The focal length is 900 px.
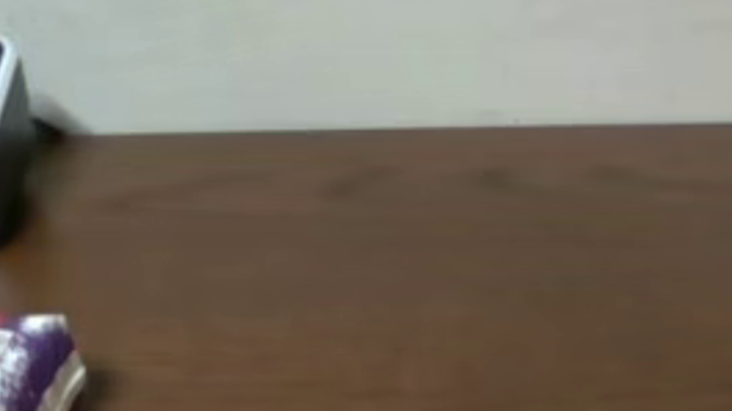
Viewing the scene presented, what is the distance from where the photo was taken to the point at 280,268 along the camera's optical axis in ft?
1.496

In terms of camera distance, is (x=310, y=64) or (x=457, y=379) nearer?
(x=457, y=379)

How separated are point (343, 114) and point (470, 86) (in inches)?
3.34

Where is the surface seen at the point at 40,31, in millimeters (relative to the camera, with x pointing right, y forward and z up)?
(-210, 571, 112)

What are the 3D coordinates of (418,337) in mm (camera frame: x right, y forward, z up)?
(23, 402, -60)

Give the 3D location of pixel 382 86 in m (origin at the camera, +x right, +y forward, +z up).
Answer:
(0.009, 0.597, 0.077)

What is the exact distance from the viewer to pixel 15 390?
0.286 metres

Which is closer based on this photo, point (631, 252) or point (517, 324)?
point (517, 324)

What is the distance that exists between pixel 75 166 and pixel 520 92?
0.959 feet

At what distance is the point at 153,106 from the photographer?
1.963 ft

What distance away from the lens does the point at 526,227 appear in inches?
19.39

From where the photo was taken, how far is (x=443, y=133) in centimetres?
60.4

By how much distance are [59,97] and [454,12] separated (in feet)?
0.868

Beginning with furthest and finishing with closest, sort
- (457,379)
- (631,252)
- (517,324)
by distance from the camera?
(631,252)
(517,324)
(457,379)

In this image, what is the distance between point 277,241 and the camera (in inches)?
18.87

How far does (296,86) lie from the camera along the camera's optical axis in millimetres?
595

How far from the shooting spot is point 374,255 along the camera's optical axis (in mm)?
467

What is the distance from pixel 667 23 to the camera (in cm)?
58.2

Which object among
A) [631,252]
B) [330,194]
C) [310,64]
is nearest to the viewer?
[631,252]

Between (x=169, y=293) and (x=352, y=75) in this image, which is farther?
(x=352, y=75)

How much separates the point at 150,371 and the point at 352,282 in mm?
111

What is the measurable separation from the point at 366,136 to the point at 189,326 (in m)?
0.230

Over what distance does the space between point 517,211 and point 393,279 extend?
0.101 meters
